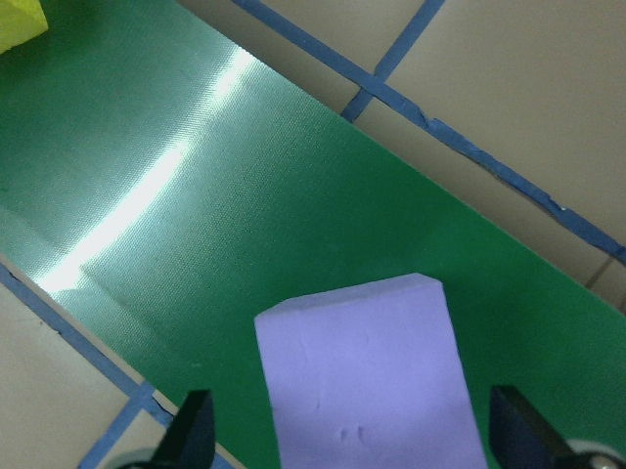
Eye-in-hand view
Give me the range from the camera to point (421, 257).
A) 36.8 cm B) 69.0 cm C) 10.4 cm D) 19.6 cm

D) 19.6 cm

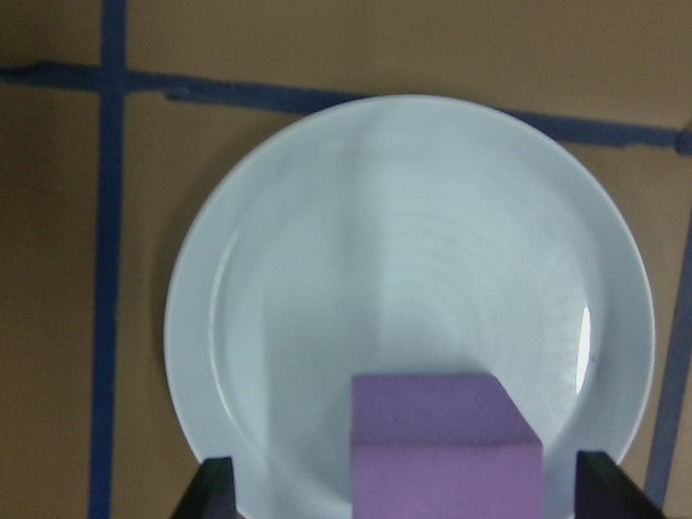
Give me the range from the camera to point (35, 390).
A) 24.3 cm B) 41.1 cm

A) 24.3 cm

